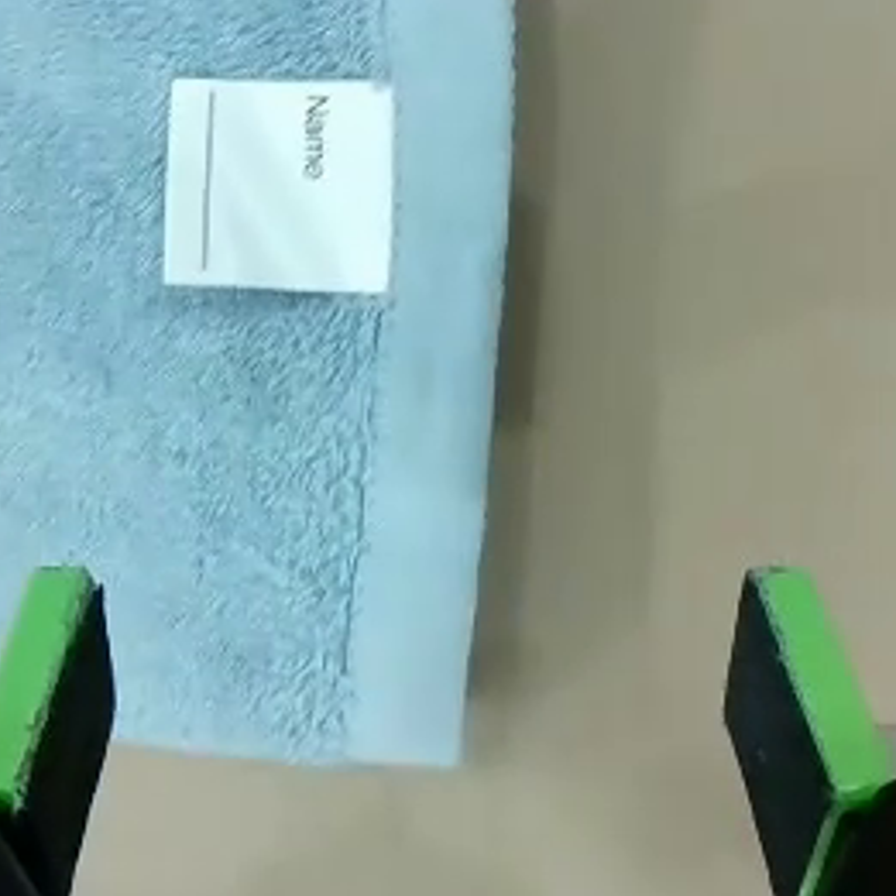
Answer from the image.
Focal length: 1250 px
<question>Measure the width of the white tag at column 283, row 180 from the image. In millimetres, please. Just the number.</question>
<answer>35</answer>
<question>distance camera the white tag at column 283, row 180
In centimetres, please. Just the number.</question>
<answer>18.7</answer>
